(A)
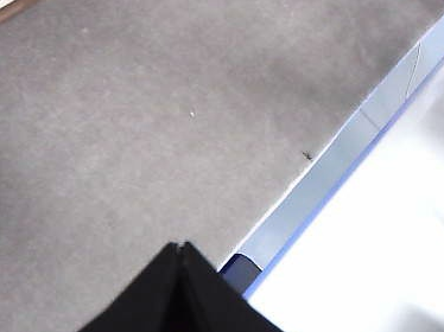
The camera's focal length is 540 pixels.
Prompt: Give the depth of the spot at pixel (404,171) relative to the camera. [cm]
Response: The camera is 45.8cm from the spot at pixel (404,171).

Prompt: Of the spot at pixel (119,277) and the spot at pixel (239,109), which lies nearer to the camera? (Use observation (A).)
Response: The spot at pixel (119,277), I think.

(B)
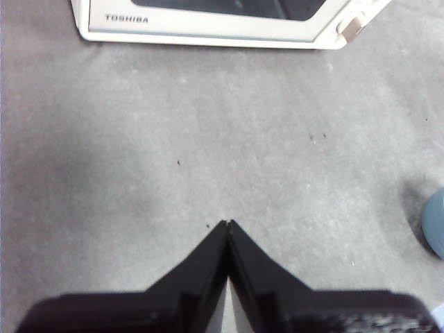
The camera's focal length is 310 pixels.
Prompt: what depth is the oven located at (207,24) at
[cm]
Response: 34.3cm from the camera.

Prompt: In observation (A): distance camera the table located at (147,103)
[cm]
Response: 39.5cm from the camera.

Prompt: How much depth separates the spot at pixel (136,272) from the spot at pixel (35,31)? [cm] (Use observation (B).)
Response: By about 4.6cm.

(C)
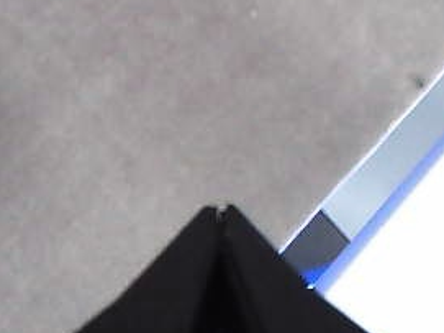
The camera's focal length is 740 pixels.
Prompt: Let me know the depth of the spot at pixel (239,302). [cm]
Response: Approximately 10.2cm.

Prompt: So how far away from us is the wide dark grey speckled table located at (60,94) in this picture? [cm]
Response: I'd say 33.7cm.

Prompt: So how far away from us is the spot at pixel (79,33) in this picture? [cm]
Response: Maybe 34.4cm.

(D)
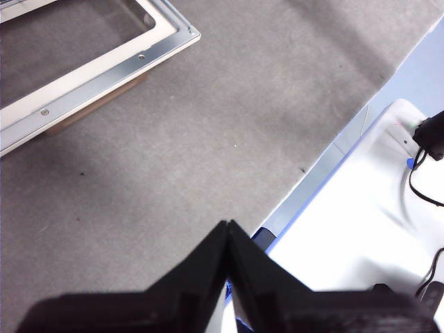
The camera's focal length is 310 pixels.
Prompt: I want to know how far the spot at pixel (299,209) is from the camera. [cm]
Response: It's about 41.7cm away.

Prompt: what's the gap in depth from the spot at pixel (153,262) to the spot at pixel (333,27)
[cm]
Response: 20.3cm.

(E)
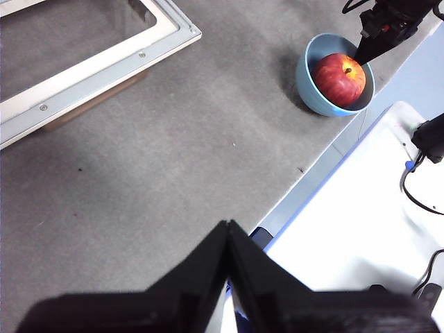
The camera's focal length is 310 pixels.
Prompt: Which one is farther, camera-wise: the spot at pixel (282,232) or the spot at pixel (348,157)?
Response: My answer is the spot at pixel (348,157).

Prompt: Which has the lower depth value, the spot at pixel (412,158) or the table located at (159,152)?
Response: The nearer one is the table located at (159,152).

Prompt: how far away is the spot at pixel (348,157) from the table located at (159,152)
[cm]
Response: approx 26.9cm

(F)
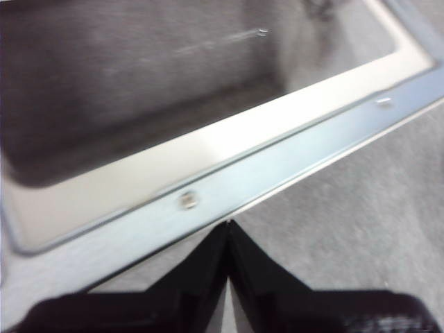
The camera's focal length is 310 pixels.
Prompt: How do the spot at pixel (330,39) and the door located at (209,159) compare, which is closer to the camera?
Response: The door located at (209,159), I think.

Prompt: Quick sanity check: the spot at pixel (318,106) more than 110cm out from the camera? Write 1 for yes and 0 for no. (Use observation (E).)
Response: 0

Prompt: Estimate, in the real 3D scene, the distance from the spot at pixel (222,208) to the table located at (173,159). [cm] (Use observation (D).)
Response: About 8.2cm.

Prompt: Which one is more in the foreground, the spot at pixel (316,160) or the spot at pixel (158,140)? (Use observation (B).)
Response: I'd say the spot at pixel (158,140).

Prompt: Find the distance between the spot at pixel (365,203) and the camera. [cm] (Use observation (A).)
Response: It's about 43.5cm away.

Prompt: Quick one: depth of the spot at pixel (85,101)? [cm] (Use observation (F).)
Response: 19.1cm or so.

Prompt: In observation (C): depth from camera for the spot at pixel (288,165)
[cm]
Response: That's 36.7cm.

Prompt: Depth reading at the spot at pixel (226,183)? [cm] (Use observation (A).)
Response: 39.8cm, roughly.

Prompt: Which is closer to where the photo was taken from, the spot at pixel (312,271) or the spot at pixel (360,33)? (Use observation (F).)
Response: Going with the spot at pixel (312,271).

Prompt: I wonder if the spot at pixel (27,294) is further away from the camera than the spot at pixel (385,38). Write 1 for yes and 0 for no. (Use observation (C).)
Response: 0

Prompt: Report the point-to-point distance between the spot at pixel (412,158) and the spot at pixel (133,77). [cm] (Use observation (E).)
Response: Roughly 42.2cm in a straight line.

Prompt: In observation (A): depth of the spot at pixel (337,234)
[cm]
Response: 41.8cm from the camera.

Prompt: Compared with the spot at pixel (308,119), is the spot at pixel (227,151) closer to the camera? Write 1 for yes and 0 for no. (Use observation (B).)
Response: 1

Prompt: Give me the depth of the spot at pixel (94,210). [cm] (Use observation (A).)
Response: Somewhere near 35.7cm.

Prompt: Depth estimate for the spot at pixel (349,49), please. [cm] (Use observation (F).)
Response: The spot at pixel (349,49) sits about 28.5cm away.

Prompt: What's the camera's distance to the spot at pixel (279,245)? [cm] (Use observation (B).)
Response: It's about 34.1cm away.

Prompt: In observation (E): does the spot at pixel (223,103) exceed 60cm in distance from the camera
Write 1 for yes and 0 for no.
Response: 0

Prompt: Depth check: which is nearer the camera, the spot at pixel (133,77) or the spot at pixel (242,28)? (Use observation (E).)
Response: The spot at pixel (133,77) is closest.

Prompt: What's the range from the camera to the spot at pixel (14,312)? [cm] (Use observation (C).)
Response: Looks like 31.9cm.

